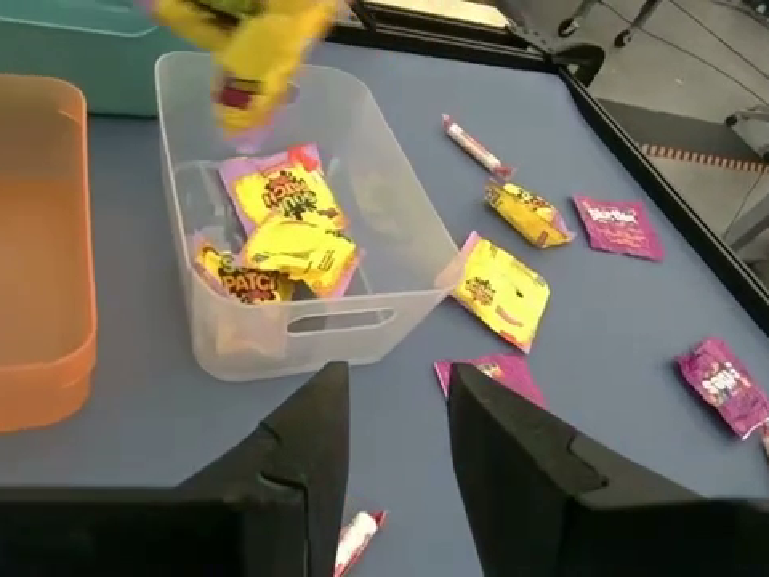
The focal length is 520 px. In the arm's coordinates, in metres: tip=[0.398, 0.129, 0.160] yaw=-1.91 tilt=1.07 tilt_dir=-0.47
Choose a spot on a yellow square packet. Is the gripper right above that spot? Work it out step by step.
Yellow square packet: pixel (295, 247)
Where the gripper would land: (292, 566)
Gap right in the picture: about -0.016 m
Gap up in the picture: about 0.160 m
Picture right, in the arm's axes = (cos(yaw), sin(yaw)) = (cos(-1.91), sin(-1.91)) = (-0.333, -0.943)
Picture up, in the arm's axes = (-sin(yaw), cos(yaw)) = (0.943, -0.333)
Move = gap right * picture right + gap up * picture up = -0.016 * (-0.333, -0.943) + 0.160 * (0.943, -0.333) = (0.156, -0.038) m
Target = tip + move = (0.398, 0.129) + (0.156, -0.038) = (0.554, 0.091) m
Distance to move = sqrt(0.156^2 + (-0.038)^2) = 0.161 m
Lined up (within 0.02 m)? 0.161 >= 0.02, so no
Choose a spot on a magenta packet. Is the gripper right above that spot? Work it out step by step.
Magenta packet: pixel (715, 374)
Where the gripper would land: (292, 566)
Gap right in the picture: about 0.321 m
Gap up in the picture: about 0.154 m
Picture right, in the arm's axes = (cos(yaw), sin(yaw)) = (cos(-1.91), sin(-1.91)) = (-0.333, -0.943)
Picture up, in the arm's axes = (-sin(yaw), cos(yaw)) = (0.943, -0.333)
Move = gap right * picture right + gap up * picture up = 0.321 * (-0.333, -0.943) + 0.154 * (0.943, -0.333) = (0.038, -0.354) m
Target = tip + move = (0.398, 0.129) + (0.038, -0.354) = (0.436, -0.225) m
Distance to move = sqrt(0.038^2 + (-0.354)^2) = 0.356 m
Lined up (within 0.02 m)? 0.356 >= 0.02, so no
